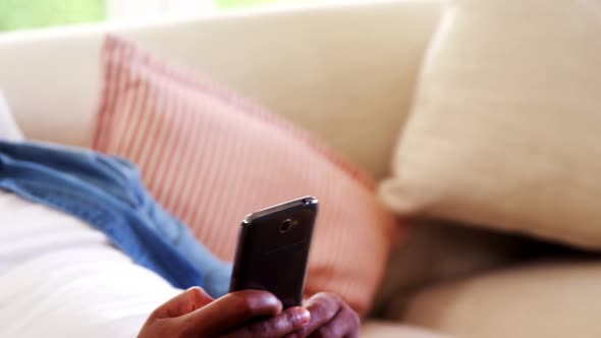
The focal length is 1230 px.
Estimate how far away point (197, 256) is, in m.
1.60
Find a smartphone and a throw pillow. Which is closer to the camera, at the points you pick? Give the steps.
Smartphone: pixel (276, 250), depth ≈ 119.4 cm
Throw pillow: pixel (238, 167), depth ≈ 178.1 cm
Depths: 119.4 < 178.1
Closer: smartphone
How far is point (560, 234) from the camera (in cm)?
196.2
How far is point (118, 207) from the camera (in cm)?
152.5
